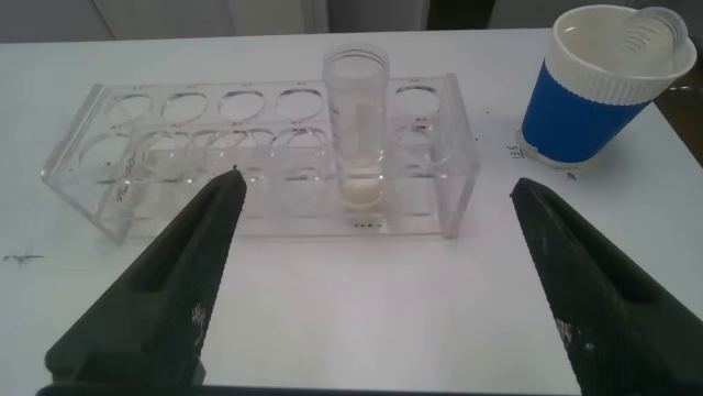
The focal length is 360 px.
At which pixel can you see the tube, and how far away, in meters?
(357, 121), 0.181 meters

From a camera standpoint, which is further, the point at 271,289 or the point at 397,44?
the point at 397,44

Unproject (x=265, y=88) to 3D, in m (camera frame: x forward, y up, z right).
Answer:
(0.229, 0.073, -0.053)

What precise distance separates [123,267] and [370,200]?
168mm

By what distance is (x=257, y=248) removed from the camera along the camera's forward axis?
23.8 cm

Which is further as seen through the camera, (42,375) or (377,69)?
(42,375)

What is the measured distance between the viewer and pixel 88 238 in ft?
0.80

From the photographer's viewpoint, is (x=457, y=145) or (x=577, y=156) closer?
(x=457, y=145)

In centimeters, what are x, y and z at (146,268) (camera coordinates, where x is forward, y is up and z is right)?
(8.0, -1.5, -4.5)

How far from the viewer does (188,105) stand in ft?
0.75

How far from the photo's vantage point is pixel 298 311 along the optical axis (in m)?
0.21

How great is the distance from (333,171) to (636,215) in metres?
0.21

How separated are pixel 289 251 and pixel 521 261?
151mm

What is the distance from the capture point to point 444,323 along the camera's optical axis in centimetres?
21.0

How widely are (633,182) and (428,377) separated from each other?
21.2cm

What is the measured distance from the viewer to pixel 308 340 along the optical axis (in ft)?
0.68

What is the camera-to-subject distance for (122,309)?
7.1 centimetres

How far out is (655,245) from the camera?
0.769 feet
